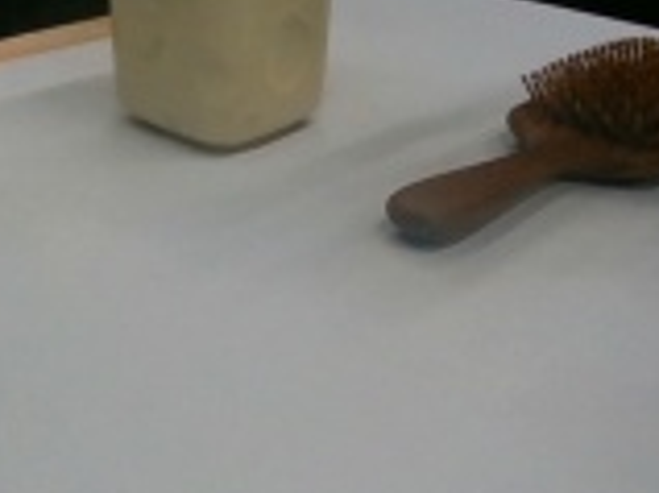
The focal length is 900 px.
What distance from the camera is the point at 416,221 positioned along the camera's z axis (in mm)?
341

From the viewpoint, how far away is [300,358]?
0.28 metres

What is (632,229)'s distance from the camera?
376mm

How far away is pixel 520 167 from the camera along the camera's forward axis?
1.278 feet

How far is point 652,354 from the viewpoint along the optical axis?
297mm

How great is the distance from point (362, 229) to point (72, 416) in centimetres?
15.1

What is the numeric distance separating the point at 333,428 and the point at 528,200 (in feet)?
0.59

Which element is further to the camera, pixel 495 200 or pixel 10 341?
pixel 495 200

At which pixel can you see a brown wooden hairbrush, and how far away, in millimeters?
[611,122], 422 millimeters

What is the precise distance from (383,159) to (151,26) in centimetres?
12.0

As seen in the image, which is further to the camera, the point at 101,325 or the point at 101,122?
the point at 101,122

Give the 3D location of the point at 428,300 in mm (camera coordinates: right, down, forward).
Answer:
(34, 19, 316)

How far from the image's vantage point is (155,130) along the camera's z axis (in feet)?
1.41

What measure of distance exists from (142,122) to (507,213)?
181 mm

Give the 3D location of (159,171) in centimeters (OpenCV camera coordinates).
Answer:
(-7.5, -3.2, 39.1)

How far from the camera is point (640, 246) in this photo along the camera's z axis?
0.36 meters

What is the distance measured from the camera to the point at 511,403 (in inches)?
10.57

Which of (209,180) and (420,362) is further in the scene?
(209,180)
